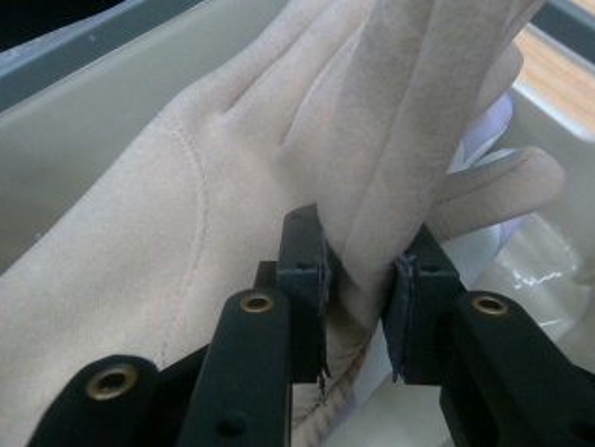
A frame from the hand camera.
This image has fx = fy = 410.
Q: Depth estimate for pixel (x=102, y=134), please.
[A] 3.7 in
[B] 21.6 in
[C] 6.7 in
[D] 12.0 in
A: [C]
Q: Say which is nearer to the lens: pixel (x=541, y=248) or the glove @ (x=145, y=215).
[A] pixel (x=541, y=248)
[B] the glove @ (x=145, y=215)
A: [B]
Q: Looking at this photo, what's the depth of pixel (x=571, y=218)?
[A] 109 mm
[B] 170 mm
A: [B]
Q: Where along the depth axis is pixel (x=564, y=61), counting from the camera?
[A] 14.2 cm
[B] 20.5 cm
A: [A]
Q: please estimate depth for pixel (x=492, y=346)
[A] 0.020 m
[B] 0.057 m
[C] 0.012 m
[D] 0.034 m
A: [B]
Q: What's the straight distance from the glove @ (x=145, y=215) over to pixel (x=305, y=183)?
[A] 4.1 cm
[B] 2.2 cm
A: [A]
